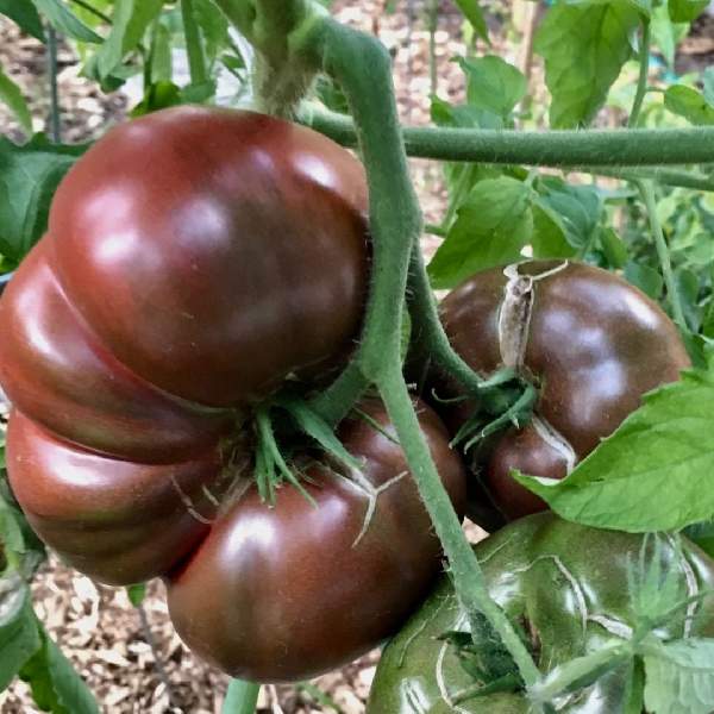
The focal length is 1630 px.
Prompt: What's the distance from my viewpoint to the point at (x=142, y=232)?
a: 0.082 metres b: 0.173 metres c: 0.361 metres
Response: c: 0.361 metres

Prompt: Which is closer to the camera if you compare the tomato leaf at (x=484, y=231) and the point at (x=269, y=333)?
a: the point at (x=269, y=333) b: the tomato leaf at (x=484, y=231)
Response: a: the point at (x=269, y=333)

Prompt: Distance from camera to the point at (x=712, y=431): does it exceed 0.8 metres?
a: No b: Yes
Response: a: No

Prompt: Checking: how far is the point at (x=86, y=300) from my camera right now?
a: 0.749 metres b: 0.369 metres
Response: b: 0.369 metres

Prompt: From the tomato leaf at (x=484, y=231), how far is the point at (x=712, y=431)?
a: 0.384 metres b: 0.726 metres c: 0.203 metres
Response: c: 0.203 metres

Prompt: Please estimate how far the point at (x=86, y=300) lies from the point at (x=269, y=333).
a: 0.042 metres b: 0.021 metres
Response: a: 0.042 metres

